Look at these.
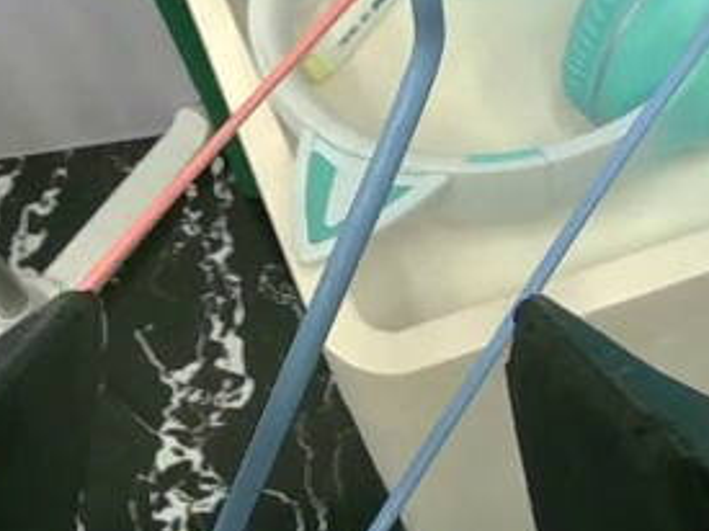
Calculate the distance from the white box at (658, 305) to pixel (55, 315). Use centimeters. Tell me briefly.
About 23.4cm, straight-line.
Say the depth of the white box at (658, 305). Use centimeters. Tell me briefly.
Looks like 32.3cm.
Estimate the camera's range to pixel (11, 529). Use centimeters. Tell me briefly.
The camera is 10.8cm from pixel (11, 529).
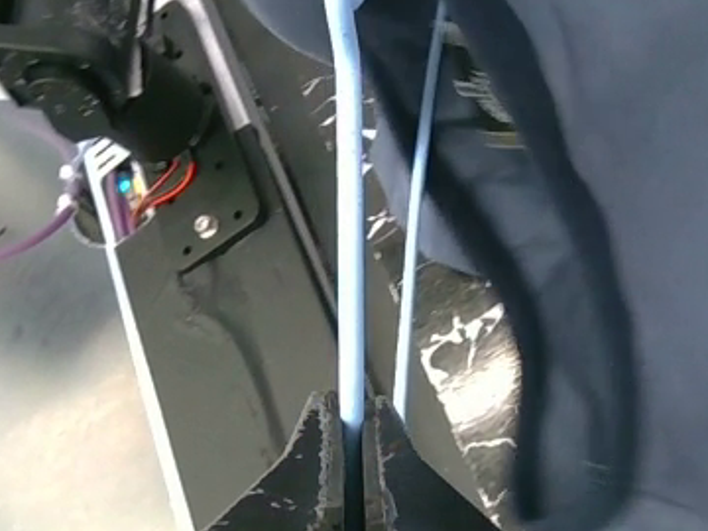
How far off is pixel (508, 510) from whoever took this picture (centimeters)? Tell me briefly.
The depth is 34.5cm.
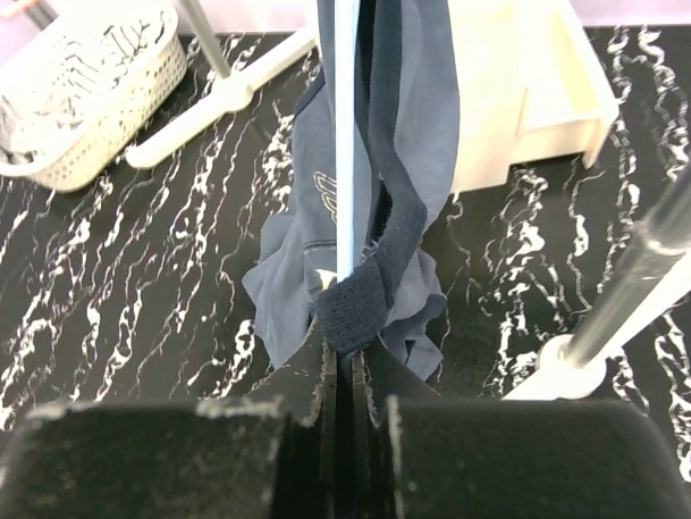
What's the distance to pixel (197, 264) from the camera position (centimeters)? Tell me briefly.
It's roughly 57.7cm from the lens.
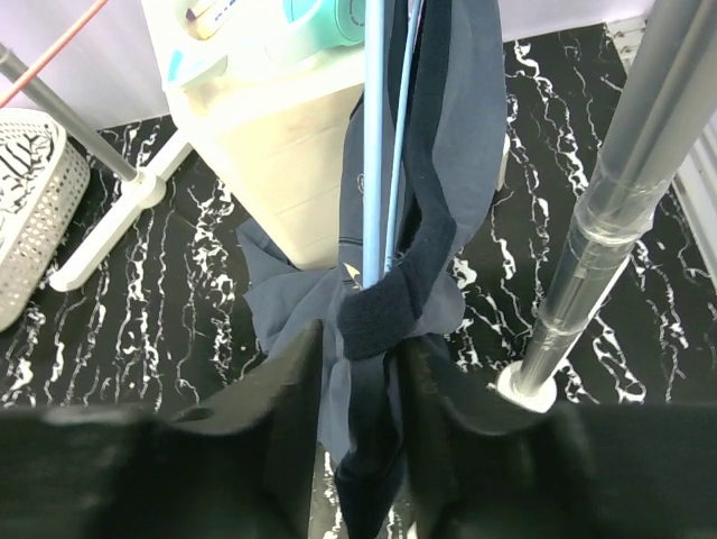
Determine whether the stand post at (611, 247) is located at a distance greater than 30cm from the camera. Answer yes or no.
No
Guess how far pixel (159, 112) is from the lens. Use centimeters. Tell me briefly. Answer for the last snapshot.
72.8cm or so.
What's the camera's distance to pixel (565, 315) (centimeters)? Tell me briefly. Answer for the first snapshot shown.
Its depth is about 13.4cm.
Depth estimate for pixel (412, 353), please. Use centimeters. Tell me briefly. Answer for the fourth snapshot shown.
11.1cm or so.
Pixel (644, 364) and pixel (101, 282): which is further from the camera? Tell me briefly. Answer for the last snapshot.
Looks like pixel (101, 282).
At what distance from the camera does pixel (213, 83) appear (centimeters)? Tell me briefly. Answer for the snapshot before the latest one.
Maybe 67.9cm.
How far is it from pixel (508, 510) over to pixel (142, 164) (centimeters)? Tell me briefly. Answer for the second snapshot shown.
About 31.5cm, straight-line.
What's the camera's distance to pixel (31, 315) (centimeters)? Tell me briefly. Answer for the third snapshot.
Around 59.3cm.
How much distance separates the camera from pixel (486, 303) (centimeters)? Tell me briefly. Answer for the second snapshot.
I'd say 38.2cm.
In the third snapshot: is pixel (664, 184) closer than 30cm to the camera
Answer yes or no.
No
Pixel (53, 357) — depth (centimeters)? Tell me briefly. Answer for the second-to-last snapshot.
About 55.7cm.
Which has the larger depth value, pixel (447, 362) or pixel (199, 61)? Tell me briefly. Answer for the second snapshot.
Pixel (199, 61) is further.
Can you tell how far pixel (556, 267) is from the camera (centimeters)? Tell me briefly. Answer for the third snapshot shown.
Around 48.3cm.
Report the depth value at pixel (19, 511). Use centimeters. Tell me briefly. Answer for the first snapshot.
Maybe 11.1cm.
